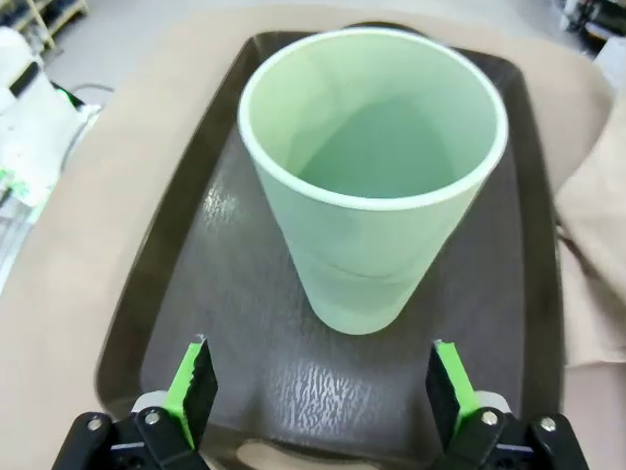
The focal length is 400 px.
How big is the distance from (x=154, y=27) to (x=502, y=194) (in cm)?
246.1

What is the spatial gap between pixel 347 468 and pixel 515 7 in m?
2.747

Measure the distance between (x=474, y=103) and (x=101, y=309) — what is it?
0.899ft

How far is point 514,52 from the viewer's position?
389 mm

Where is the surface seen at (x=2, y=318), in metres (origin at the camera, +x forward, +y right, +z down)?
(0.264, -0.271, 0.072)

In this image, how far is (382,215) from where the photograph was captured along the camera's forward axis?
103 mm

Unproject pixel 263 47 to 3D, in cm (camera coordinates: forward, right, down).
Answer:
(38.3, -5.2, -19.8)

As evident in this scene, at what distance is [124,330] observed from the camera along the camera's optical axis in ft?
0.767

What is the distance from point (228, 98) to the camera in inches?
13.37

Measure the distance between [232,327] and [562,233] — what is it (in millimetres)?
254

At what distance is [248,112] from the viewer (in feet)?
0.392

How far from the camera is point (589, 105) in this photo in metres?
0.341

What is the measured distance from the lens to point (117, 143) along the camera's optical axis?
35.0 centimetres

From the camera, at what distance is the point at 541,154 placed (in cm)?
27.5

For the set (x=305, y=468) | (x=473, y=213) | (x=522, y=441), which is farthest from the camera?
(x=473, y=213)

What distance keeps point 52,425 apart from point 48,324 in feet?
0.267

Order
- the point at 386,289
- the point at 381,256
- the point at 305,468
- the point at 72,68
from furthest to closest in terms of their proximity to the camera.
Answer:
the point at 72,68
the point at 305,468
the point at 386,289
the point at 381,256

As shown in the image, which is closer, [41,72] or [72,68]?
[41,72]

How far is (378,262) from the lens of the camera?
0.434ft

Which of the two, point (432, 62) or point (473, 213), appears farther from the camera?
point (473, 213)

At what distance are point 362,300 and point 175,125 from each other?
0.272 m

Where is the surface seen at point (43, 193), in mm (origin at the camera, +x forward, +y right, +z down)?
(486, -397, -62)

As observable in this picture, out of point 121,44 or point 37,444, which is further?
point 121,44
